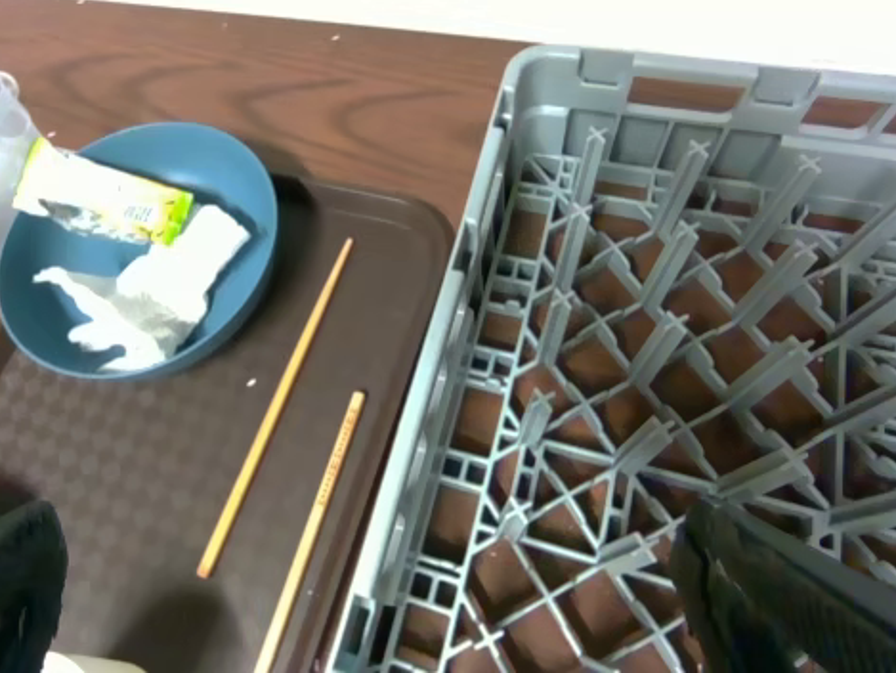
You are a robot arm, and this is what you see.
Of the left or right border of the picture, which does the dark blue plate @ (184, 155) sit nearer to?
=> left
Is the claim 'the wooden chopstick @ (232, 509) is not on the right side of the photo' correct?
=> yes
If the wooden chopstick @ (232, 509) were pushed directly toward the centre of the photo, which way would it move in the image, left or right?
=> right
